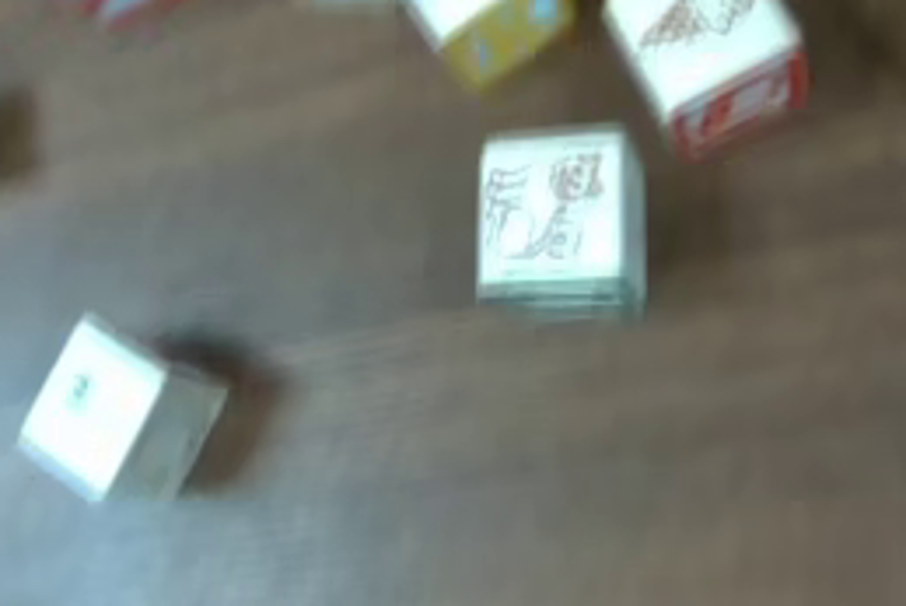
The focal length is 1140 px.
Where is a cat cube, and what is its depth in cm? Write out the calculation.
Position in the image: (708, 36)
Edges: (636, 82), (782, 5)
Apparent span = sqrt((782 - 636)**2 + (82 - 5)**2) = 165 px
Actual span ~ 3.2 cm
Depth = focal length * actual span / apparent span = 1140 * 3.2 / 165 = 22.1 cm
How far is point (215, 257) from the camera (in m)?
0.293
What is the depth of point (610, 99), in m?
0.265
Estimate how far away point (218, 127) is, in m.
0.302
